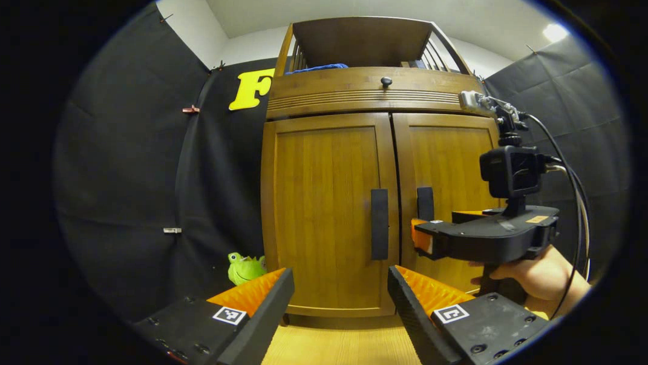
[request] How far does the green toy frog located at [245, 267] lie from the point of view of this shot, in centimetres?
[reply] 49.3 centimetres.
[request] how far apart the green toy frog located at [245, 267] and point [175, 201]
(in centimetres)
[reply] 64.9 centimetres.
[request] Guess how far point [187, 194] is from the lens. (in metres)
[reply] 0.836 metres.
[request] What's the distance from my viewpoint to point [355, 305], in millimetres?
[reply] 350 millimetres.
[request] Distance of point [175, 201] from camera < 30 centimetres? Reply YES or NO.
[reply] NO.
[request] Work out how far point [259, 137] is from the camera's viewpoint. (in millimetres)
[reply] 923 millimetres.
